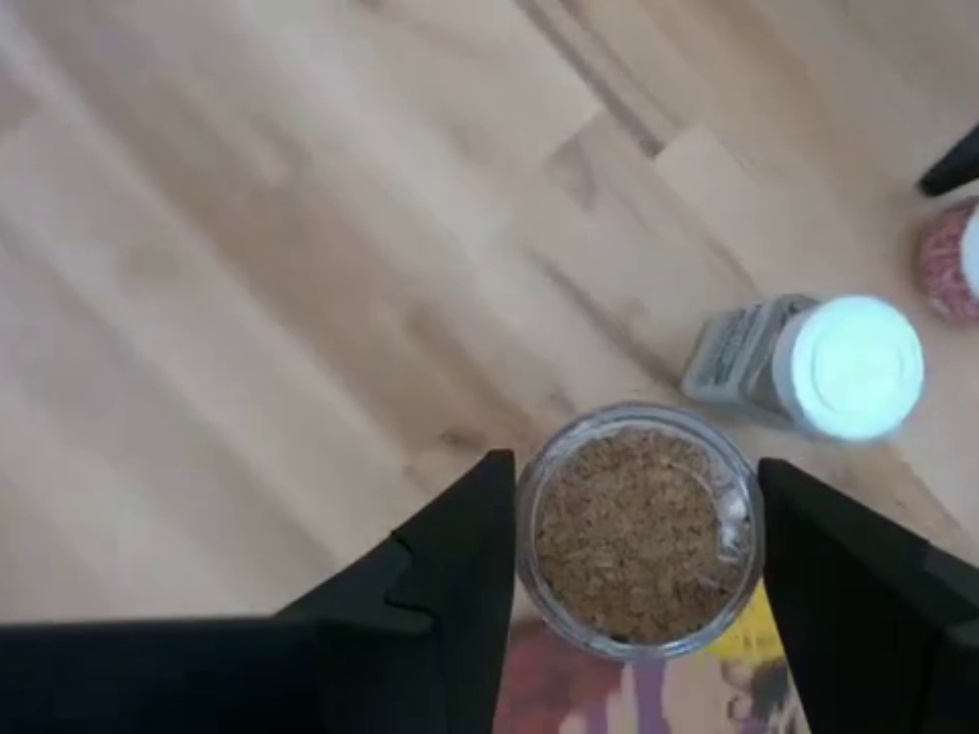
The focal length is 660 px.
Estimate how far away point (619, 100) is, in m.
0.303
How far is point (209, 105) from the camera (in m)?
0.277
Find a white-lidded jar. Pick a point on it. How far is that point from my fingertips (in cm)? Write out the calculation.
Where the fingertips would meet: at (641, 483), depth ≈ 10.9 cm
White-lidded jar: at (808, 363), depth ≈ 20.1 cm
Ahead = object depth - fingertip depth = 20.1 - 10.9 = 9.2 cm
Right of the fingertips ≈ 6.0 cm
Down from the fingertips ≈ -2.1 cm
Total distance = √(ahead² + right² + down²) = √(9.2² + 6.0² + (-2.1)²) = 11.2 cm
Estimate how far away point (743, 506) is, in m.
0.096
